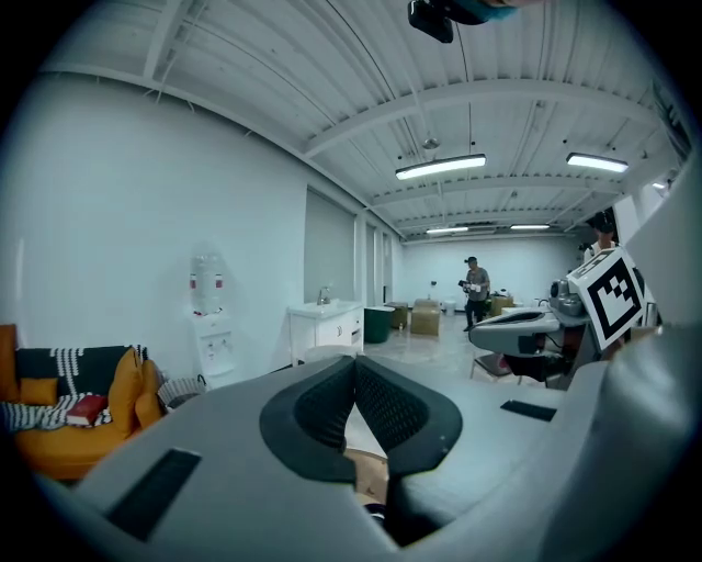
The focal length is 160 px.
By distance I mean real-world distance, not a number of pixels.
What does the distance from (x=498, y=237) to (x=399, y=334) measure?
4.267 meters

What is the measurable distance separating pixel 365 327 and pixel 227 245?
2514 millimetres

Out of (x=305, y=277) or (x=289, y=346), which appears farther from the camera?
(x=305, y=277)

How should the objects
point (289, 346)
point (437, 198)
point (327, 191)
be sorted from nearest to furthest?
1. point (289, 346)
2. point (327, 191)
3. point (437, 198)

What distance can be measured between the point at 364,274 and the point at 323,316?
2.136 metres

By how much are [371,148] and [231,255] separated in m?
2.239

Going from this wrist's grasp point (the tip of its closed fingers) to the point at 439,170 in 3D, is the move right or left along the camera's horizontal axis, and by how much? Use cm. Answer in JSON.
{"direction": "right", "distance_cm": 115.9}

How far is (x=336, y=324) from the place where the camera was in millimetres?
1931

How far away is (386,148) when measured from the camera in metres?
2.010

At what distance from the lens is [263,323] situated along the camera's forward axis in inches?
63.89

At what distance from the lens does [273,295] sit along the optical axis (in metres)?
1.749

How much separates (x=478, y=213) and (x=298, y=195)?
178.31 inches

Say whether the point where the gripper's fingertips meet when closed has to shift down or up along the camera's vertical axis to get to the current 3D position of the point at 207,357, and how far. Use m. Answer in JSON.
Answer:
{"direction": "down", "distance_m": 0.543}

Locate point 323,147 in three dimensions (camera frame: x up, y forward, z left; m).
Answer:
(1.599, 1.748, 0.378)

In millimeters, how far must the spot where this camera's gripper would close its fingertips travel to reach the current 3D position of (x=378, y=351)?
2803

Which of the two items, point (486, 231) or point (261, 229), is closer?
point (261, 229)

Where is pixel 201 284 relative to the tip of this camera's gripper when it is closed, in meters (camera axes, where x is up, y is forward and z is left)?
(-0.014, 0.859, 1.128)

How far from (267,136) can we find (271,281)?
1.678 meters

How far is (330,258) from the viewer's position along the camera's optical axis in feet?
9.244

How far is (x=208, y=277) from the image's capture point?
101.0 centimetres

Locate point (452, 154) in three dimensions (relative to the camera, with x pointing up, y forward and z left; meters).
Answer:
(1.852, 1.963, -1.505)

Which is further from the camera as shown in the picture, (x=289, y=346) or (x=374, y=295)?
(x=374, y=295)

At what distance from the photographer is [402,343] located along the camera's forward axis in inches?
116.31

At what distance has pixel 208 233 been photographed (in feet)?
3.837

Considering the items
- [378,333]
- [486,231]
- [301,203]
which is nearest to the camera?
[301,203]

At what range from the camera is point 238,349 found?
1355mm

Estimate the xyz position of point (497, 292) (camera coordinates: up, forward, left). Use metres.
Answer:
(-0.511, 4.098, -4.375)
